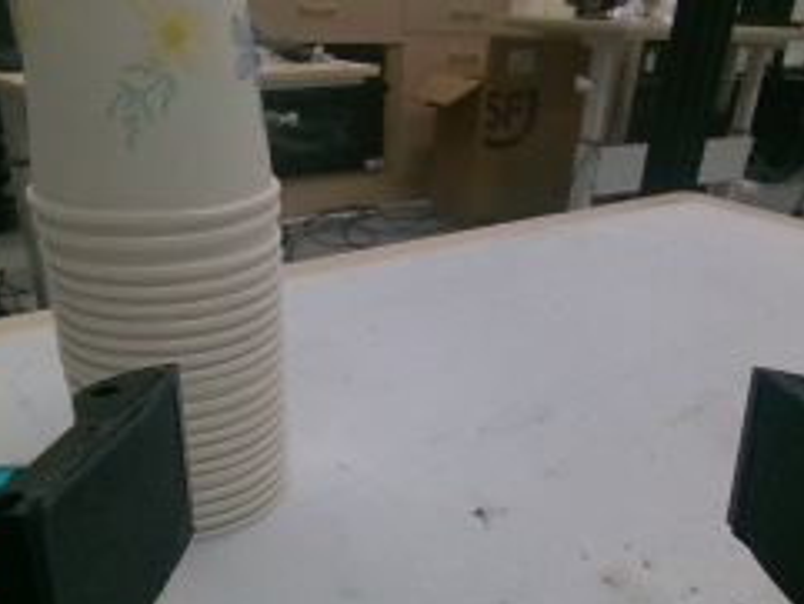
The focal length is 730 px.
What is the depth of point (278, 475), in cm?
25.9
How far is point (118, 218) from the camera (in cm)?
18.9
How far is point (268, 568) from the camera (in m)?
0.228
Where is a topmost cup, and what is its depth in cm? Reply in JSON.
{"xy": [148, 141], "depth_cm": 18.3}
